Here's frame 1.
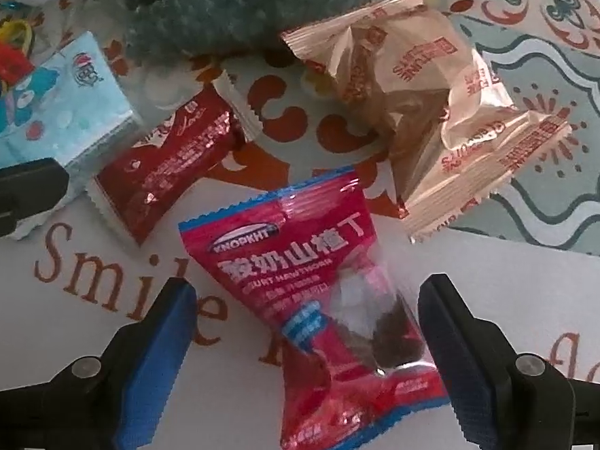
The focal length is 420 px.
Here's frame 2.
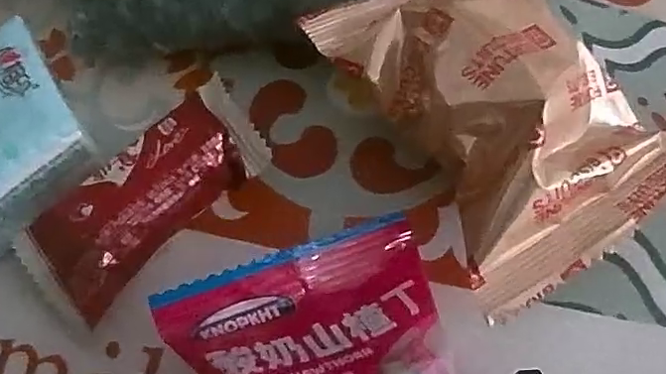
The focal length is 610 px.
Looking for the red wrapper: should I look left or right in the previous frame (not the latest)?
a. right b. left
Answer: b
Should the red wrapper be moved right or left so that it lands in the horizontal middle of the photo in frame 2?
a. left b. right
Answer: b
